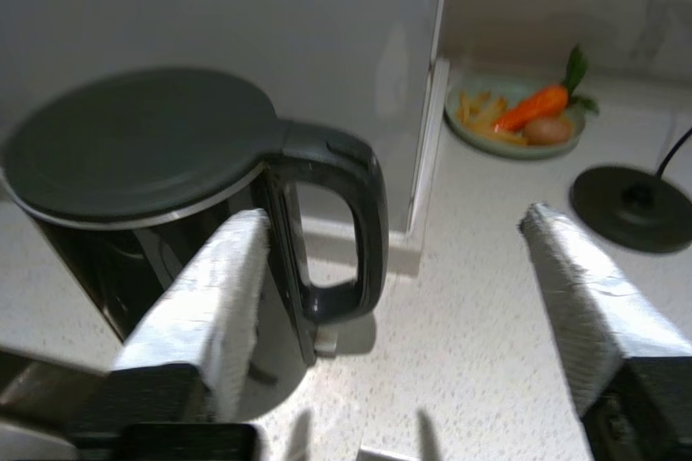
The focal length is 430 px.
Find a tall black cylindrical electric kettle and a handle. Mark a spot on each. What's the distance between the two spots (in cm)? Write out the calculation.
Tall black cylindrical electric kettle: pixel (164, 149), depth ≈ 19.7 cm
Handle: pixel (325, 159), depth ≈ 20.3 cm
Offset across the image ≈ 7.4 cm
Depth offset = 20.3 − 19.7 = 0.6 cm
Straight-line distance = √(offset across the image² + depth offset²) = √(7.4² + 0.6²) = 7.4 cm
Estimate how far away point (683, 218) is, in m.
0.483
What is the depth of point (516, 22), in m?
0.628
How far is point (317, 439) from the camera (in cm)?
33.1
